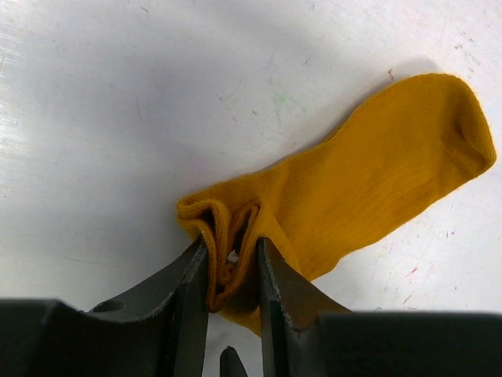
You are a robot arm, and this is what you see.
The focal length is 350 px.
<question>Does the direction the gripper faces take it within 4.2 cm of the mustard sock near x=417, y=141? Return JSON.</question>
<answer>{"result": false}</answer>
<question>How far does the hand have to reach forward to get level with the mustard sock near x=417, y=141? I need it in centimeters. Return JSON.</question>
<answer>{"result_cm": 6.9}</answer>
